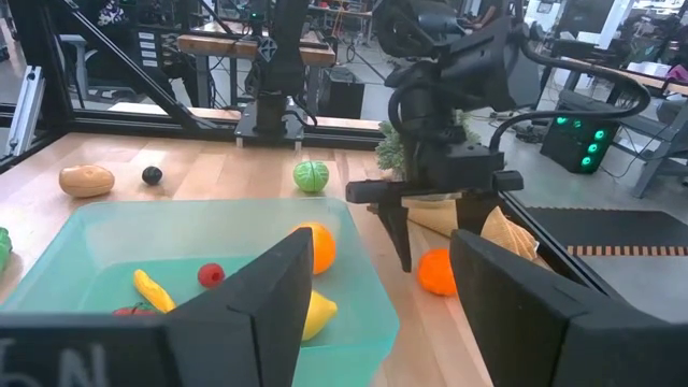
1. If I put my fingers on the left side of the small red berry at pixel <211, 273>, from the camera's view, are they between the small red berry at pixel <211, 273> and the orange round fruit at pixel <435, 274>?
no
2. Would moving the small red berry at pixel <211, 273> rightward in the camera view bring it horizontally closer to the orange round fruit at pixel <435, 274>?
yes
